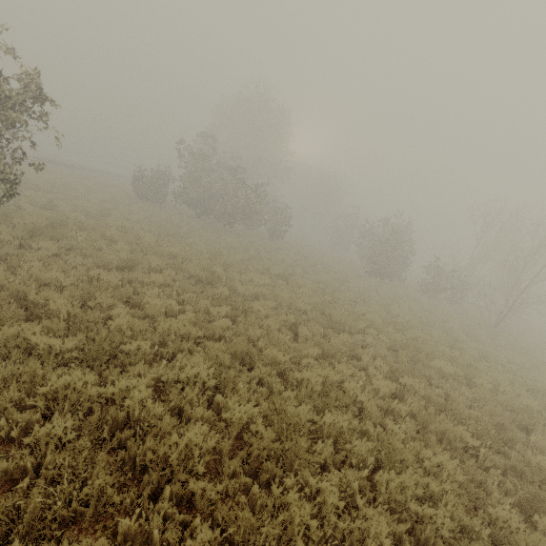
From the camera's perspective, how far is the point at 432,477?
15.2 ft

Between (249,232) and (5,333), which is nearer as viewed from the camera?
(5,333)

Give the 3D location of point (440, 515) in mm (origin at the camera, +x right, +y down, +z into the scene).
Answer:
(2304, 3317, 4081)

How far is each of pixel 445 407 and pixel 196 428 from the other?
722 centimetres

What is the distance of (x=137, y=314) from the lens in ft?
24.9

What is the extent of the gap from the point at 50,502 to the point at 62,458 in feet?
1.84

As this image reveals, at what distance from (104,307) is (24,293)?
1870mm

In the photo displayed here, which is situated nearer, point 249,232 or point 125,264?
point 125,264

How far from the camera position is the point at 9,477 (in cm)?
345

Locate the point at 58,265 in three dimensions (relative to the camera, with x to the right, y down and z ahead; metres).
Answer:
(-5.83, -0.21, 8.54)

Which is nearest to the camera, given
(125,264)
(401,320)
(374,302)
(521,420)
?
(521,420)

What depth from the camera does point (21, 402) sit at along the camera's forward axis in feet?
13.7

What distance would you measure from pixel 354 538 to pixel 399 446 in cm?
178

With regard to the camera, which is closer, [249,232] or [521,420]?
[521,420]

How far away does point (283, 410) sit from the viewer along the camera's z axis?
16.7 feet

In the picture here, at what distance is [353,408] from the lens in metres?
6.38

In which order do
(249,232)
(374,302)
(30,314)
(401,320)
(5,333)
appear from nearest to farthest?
(5,333) → (30,314) → (401,320) → (374,302) → (249,232)

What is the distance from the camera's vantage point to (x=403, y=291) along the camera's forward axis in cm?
2681

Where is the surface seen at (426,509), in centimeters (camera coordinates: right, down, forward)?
(213, 328, 414)

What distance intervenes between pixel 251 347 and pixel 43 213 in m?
11.3

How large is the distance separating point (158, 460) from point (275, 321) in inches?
242

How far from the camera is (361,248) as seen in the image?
3496 centimetres

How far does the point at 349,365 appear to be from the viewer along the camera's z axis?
26.4 feet
